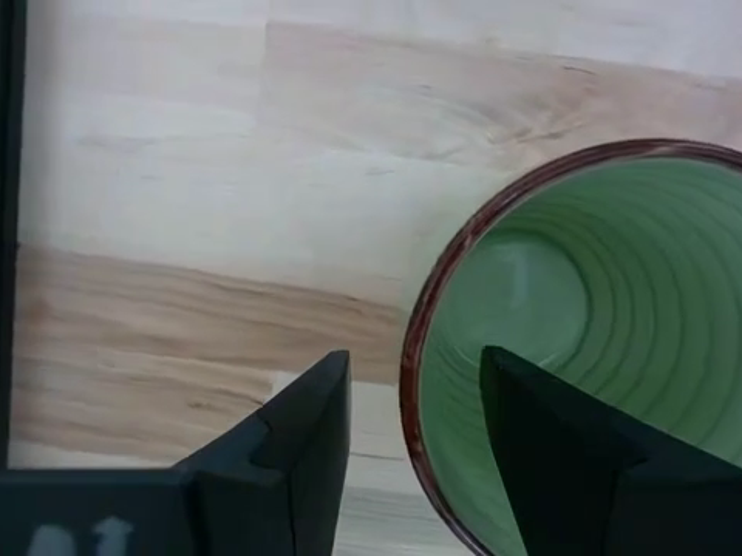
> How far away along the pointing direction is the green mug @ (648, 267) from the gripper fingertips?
The green mug @ (648, 267) is 4.3 cm ahead.
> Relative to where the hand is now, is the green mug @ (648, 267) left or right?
Right for the green mug @ (648, 267).
